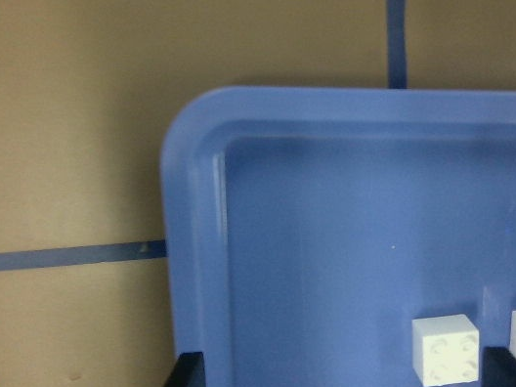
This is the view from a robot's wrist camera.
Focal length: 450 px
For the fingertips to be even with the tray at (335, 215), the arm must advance 0.107 metres.
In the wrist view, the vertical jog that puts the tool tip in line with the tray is 0.035 metres up.
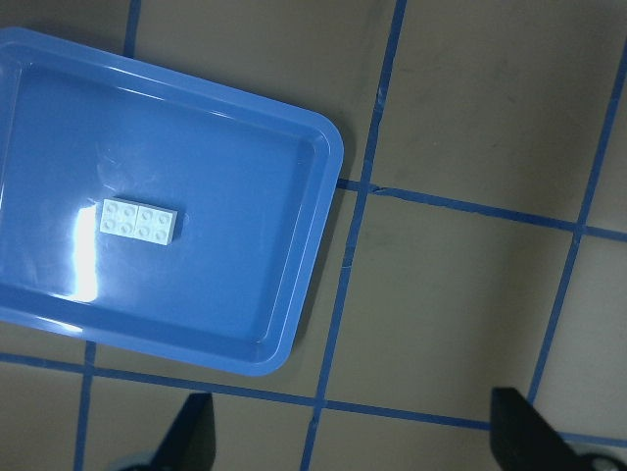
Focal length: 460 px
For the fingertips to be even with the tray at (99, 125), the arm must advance 0.294 metres.
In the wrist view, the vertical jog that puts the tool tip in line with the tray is 0.132 metres up.
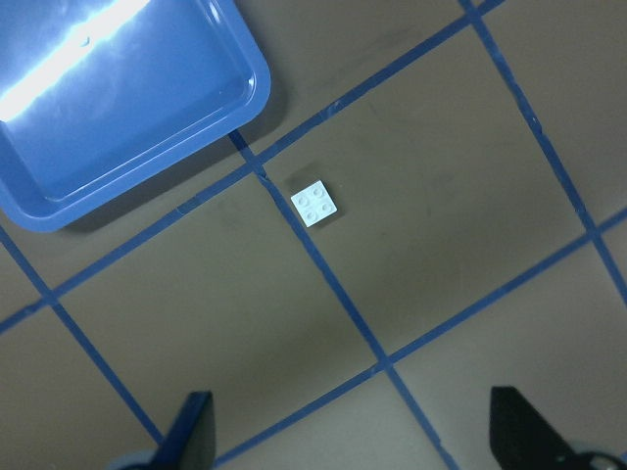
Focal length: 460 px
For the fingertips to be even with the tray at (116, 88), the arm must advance 0.271 metres.
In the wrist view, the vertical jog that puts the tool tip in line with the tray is 0.162 metres up.
